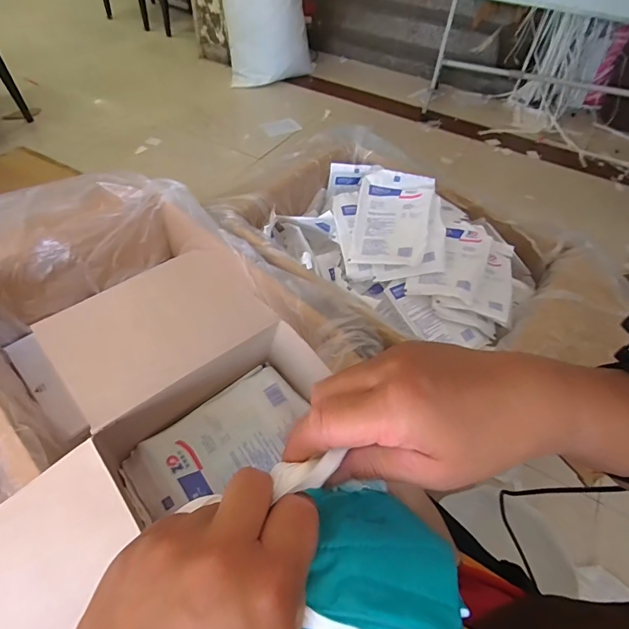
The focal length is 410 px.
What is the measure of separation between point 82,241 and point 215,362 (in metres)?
0.463

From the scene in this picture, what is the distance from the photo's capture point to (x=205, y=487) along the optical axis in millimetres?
429

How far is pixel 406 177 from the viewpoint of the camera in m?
0.753

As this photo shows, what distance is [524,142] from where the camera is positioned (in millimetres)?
2418

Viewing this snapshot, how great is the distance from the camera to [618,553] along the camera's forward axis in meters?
0.919

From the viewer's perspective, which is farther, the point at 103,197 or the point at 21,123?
the point at 21,123

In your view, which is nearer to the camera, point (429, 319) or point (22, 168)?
point (429, 319)

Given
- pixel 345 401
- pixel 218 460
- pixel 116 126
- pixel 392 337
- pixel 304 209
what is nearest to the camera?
pixel 345 401

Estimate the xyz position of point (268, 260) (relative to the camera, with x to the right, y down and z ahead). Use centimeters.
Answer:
(-8.3, -9.8, 74.1)

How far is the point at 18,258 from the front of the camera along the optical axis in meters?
0.726

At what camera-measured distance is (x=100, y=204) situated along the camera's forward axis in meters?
0.805

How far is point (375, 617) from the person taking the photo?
16.0 centimetres

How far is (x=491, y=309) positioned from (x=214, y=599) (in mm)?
632

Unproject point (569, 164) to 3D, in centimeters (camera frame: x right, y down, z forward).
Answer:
(149.8, -88.2, 241.4)

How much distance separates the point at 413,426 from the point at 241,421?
31.1cm

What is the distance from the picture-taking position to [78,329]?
1.107 feet

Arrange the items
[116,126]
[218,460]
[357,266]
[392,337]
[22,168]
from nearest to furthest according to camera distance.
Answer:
[218,460], [392,337], [357,266], [22,168], [116,126]

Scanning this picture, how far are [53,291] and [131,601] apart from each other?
2.614 feet

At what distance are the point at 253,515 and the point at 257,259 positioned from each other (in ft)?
1.905

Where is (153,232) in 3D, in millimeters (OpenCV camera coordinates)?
(-349, -179, 895)

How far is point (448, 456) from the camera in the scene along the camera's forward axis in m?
0.190

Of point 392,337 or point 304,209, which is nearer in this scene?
point 392,337

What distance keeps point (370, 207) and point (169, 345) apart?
0.495 metres
